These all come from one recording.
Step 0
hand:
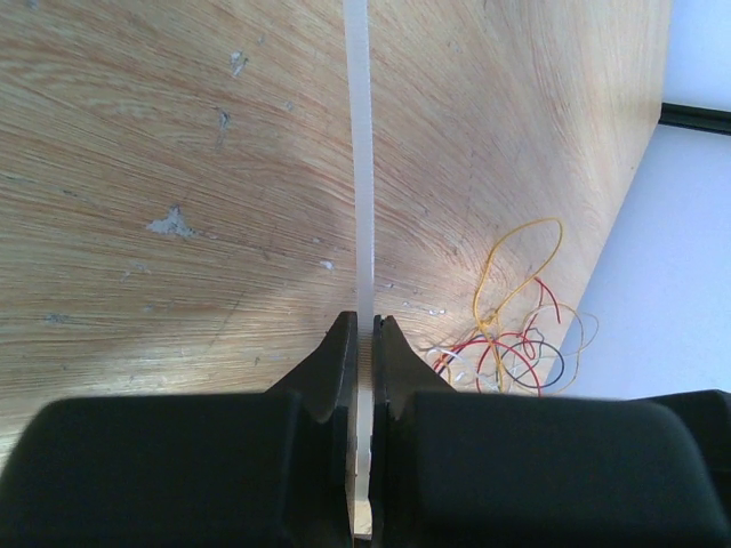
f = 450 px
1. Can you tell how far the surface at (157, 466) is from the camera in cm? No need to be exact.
3
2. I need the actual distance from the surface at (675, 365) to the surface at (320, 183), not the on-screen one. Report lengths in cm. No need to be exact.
86
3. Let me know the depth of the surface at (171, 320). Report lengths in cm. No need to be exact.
12
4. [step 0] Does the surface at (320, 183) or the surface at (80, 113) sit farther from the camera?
surface at (320, 183)
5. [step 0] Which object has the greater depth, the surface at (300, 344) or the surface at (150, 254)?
surface at (300, 344)
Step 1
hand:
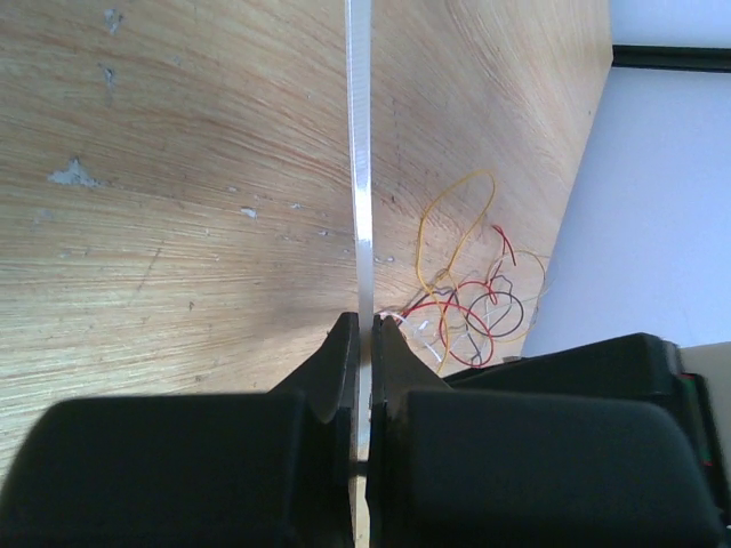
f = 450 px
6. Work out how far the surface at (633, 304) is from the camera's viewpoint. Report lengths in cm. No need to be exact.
81
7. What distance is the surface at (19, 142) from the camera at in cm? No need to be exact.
11
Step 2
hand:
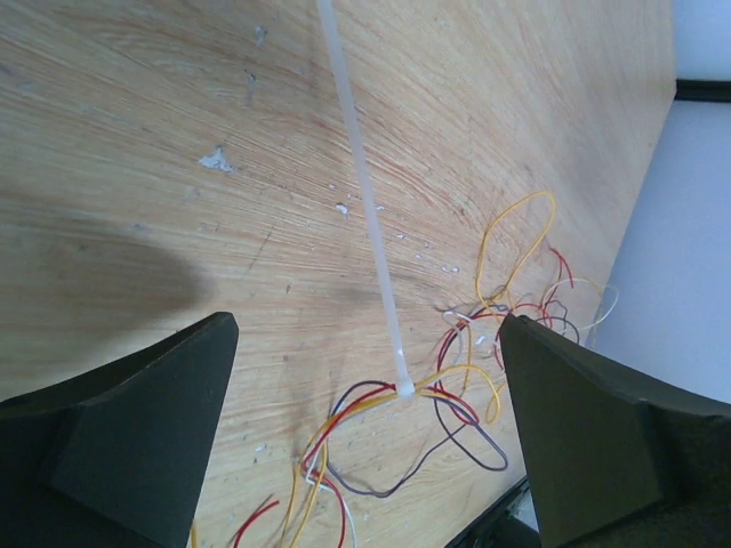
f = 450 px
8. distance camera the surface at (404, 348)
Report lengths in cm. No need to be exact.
28
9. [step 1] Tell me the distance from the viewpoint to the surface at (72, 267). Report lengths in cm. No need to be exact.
13
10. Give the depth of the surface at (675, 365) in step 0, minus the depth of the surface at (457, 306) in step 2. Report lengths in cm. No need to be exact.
44
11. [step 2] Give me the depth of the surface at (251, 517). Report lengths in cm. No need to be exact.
21
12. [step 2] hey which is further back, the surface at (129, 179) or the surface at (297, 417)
surface at (297, 417)
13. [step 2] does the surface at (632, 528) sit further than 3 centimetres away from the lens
yes
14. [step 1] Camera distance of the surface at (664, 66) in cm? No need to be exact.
78
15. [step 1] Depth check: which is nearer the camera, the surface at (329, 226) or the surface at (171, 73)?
surface at (171, 73)
